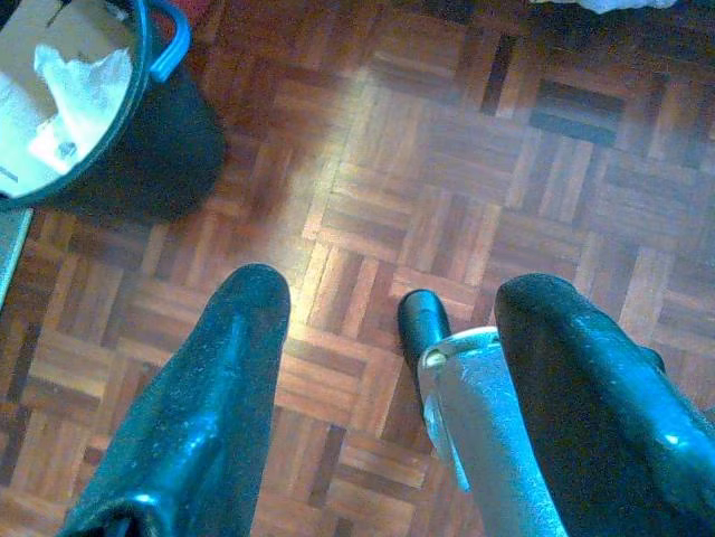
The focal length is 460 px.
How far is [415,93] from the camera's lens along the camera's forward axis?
678mm

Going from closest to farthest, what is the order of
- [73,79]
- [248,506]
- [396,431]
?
[248,506] → [73,79] → [396,431]

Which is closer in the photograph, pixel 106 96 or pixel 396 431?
pixel 106 96

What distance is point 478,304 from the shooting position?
0.653 meters

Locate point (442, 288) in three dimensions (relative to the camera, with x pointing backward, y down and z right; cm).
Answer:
(-65.8, 3.0, 12.5)

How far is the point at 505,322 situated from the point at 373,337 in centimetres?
56.9

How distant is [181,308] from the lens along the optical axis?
68.7cm

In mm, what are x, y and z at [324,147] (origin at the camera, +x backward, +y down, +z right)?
(-684, -182, -49)

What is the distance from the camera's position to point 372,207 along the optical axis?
0.672 metres

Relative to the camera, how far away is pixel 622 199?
648 millimetres

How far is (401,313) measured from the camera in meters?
0.639

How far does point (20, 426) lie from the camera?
69.8 cm

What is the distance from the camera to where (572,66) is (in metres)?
0.665

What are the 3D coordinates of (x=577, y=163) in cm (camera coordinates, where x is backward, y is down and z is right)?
(-65.6, -15.2, 32.3)

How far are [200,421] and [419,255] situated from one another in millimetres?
619

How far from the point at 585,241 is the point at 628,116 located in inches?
7.71

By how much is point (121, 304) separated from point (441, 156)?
54.0cm

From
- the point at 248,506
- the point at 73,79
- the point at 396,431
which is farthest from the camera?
the point at 396,431

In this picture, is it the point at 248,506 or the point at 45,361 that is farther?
the point at 45,361

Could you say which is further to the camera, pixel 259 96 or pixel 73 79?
pixel 259 96

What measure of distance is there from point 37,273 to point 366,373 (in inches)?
21.44

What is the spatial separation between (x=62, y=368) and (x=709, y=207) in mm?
997

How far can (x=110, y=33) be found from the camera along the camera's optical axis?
52.1 cm
